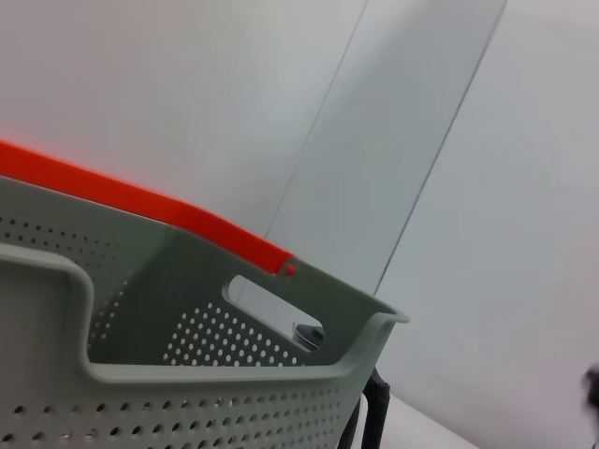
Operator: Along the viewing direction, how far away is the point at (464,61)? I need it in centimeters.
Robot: 89.2 cm
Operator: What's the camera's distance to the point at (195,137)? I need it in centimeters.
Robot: 53.1 cm
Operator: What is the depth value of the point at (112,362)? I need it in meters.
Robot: 0.506 m
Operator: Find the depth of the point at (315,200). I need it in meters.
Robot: 0.725 m
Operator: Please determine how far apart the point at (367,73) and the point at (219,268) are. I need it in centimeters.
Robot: 33.8 cm
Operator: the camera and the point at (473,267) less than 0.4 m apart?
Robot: No
